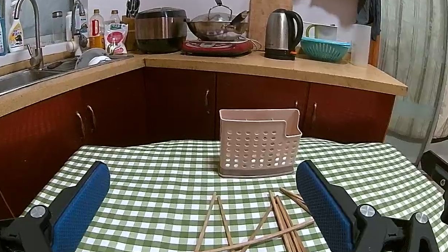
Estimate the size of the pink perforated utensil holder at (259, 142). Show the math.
True size ≈ 15.6 cm
Edge pixels: (259, 109), (260, 176)
Apparent size = √((260 - 259)² + (176 - 109)²) = 67 px
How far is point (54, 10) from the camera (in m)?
1.183
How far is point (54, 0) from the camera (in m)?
1.159
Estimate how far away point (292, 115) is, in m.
0.506
